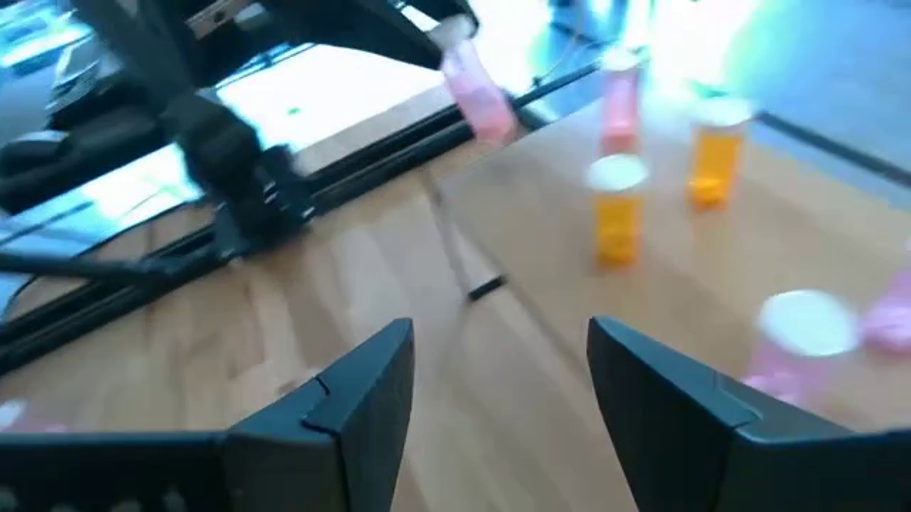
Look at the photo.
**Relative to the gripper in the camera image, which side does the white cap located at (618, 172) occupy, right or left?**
right

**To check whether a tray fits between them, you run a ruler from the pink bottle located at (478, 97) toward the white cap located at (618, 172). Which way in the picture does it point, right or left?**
right

